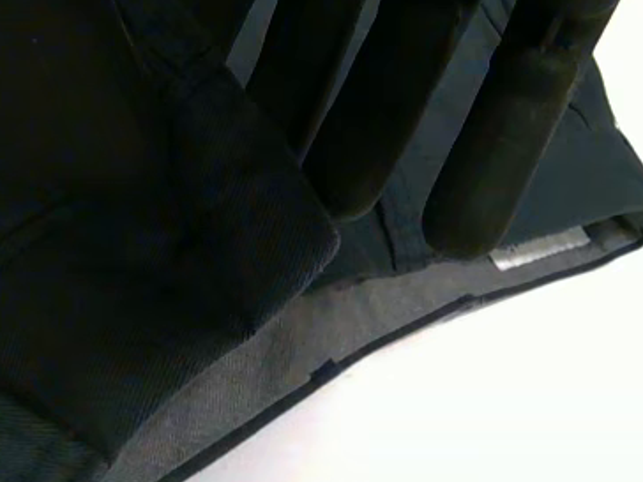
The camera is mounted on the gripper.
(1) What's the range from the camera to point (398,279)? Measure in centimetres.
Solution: Around 23.1cm.
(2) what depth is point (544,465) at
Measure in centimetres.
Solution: Around 23.8cm.
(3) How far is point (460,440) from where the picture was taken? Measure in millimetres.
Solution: Around 220mm.
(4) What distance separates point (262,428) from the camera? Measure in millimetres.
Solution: Around 180mm.
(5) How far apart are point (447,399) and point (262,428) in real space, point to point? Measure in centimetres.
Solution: Around 7.1cm.
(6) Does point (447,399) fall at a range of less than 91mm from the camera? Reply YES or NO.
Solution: NO.
